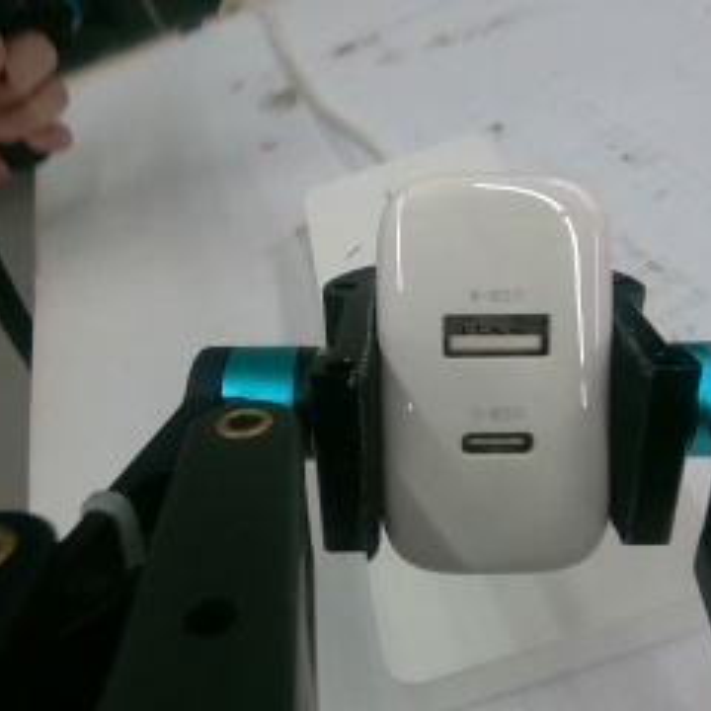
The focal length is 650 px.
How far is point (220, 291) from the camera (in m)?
0.31
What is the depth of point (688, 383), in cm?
8.1
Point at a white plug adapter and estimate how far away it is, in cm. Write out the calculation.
Pixel: (493, 244)
Endpoints: (494, 176), (494, 570)
Apparent size = 570 - 176 = 394 px
Physical size: about 5.7 cm
Depth = focal length * physical size / apparent size = 650 * 5.7 / 394 = 9.4 cm
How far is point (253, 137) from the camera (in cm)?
39.5
